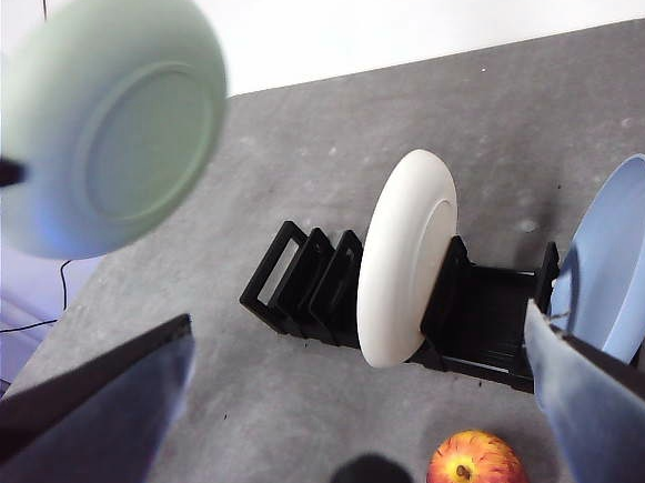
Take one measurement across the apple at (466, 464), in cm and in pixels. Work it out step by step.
Actual size: about 6.7 cm
Endpoints: (430, 464), (521, 464)
Apparent size = 521 - 430 = 91 px
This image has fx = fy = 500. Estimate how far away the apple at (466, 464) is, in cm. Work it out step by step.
Depth = focal length * actual size / apparent size = 500 * 6.7 / 91 = 36.8 cm
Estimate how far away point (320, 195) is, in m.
0.760
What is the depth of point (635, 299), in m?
0.279
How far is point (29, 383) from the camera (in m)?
0.812
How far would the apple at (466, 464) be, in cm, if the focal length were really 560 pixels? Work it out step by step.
Depth = focal length * actual size / apparent size = 560 * 6.7 / 91 = 41.2 cm
